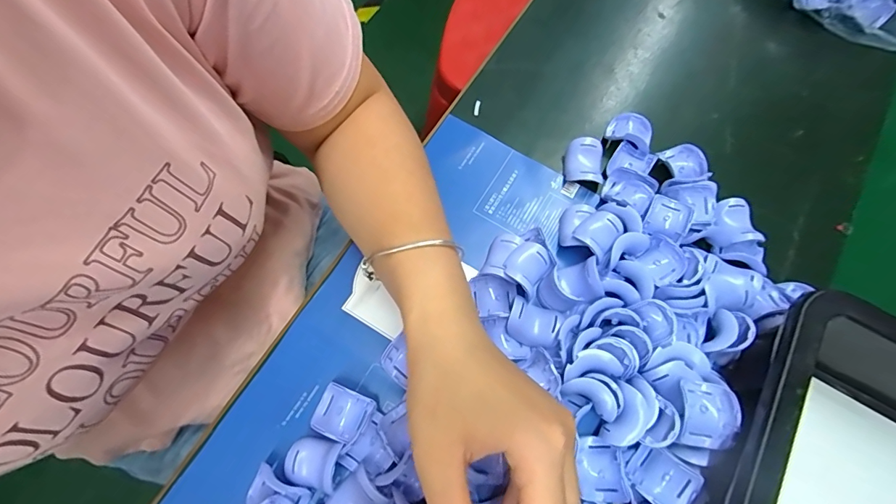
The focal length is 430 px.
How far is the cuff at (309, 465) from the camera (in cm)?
27.0
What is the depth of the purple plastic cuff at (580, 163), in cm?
35.4
